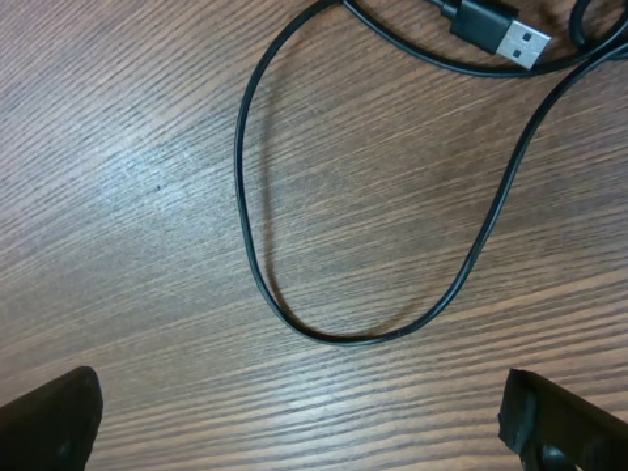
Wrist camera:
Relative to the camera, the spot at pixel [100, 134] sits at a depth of twenty centimetres.
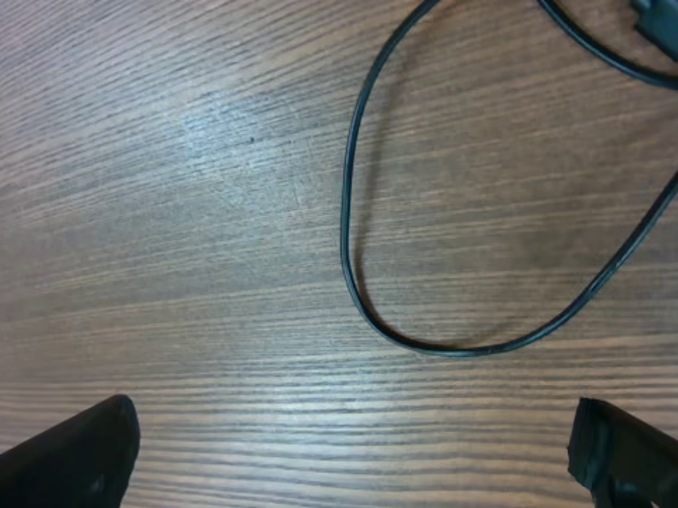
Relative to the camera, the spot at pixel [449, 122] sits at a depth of sixteen centimetres.
